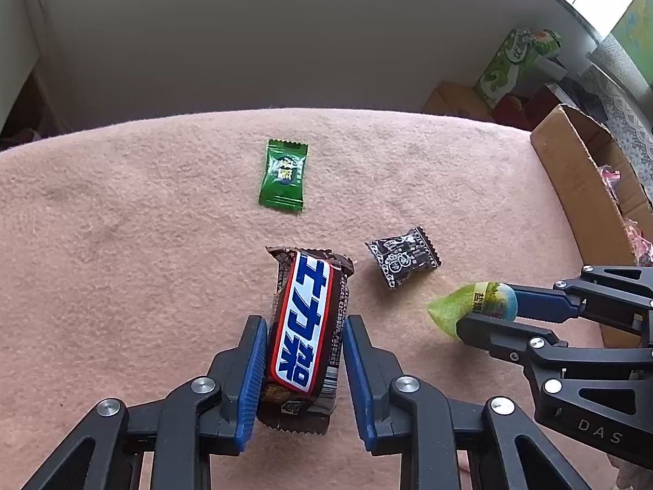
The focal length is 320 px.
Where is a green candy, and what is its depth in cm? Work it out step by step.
Location: (280, 191)
Endpoints: (264, 172), (302, 177)
Size in the image = √((302 - 264)² + (177 - 172)²) = 38 px
Physical size ≈ 2.2 cm
Distance = focal length × physical size / size in the image = 320 × 2.2 / 38 = 18.5 cm
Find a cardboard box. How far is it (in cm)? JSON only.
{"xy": [571, 144], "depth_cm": 22.1}
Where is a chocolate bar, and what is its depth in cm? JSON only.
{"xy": [298, 399], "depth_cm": 11.0}
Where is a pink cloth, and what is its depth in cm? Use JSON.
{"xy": [67, 273], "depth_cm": 13.5}
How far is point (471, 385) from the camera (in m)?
0.15
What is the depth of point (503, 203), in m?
0.22
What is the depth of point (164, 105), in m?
0.62
